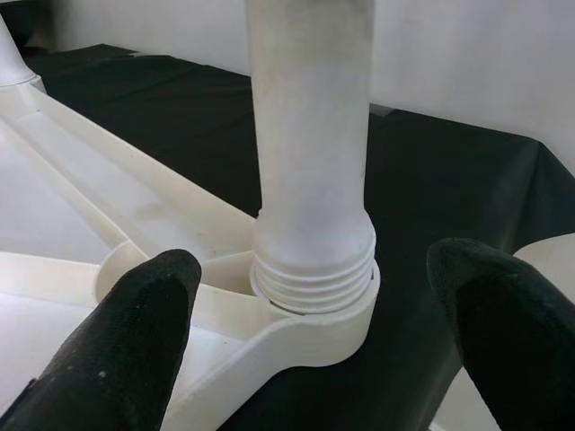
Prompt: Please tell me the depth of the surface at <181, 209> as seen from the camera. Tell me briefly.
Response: Estimated at 24.5cm.

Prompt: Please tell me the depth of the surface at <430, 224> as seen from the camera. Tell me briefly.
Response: Estimated at 25.8cm.

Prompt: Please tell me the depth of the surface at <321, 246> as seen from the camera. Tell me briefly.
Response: Estimated at 13.2cm.

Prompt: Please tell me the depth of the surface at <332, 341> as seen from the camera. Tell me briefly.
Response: Estimated at 15.0cm.

